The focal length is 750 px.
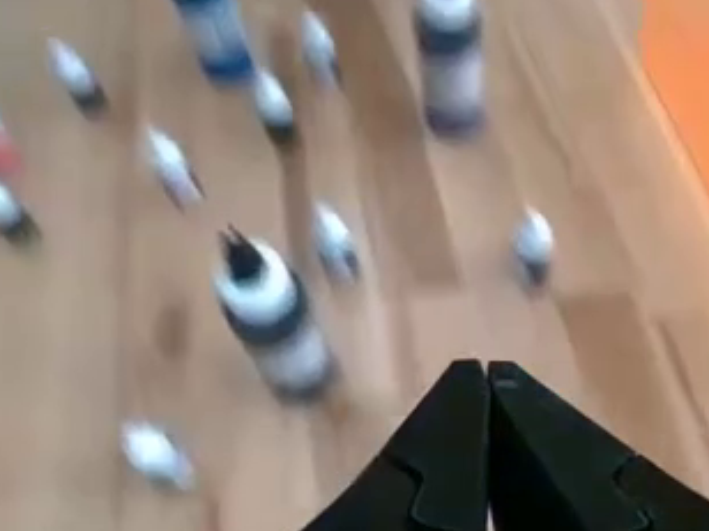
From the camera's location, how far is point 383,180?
16.83 inches

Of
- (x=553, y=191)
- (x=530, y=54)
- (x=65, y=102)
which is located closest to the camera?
(x=553, y=191)

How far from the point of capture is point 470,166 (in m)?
0.423

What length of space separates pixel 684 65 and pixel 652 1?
0.045 meters

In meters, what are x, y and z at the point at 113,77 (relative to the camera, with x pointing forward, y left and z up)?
(0.506, 0.158, 0.125)

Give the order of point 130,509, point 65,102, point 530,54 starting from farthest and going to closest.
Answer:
point 65,102
point 530,54
point 130,509

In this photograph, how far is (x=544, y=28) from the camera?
1.551 feet

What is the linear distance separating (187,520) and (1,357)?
0.467 feet

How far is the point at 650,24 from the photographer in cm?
43.9

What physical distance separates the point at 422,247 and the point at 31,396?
214mm

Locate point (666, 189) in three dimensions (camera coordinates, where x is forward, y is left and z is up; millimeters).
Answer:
(397, -172, 42)

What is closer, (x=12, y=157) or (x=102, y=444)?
(x=102, y=444)

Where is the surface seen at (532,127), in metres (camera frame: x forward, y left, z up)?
(0.432, -0.106, 0.081)

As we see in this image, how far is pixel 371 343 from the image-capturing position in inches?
14.79

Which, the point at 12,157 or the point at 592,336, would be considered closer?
the point at 592,336

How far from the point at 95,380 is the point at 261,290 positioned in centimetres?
14.5

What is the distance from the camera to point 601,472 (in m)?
0.068

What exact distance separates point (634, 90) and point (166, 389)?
315mm

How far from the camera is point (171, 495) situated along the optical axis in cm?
35.1

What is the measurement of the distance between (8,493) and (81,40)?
31.2cm

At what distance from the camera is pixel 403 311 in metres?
0.382

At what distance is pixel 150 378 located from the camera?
0.385 meters

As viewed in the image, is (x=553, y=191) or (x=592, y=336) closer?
(x=592, y=336)
